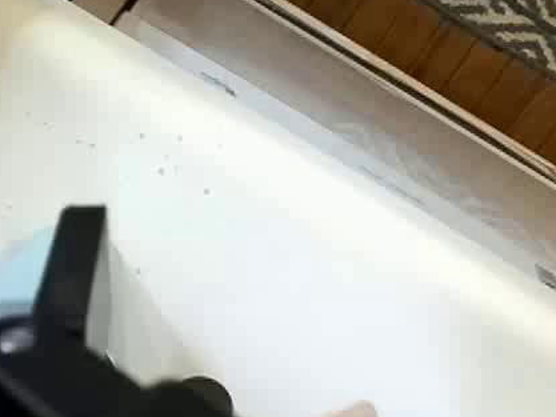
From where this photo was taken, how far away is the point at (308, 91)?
~101.1 cm

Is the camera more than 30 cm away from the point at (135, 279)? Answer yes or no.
Yes

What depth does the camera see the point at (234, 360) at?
~55.1 cm

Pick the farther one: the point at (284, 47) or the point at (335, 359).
The point at (284, 47)

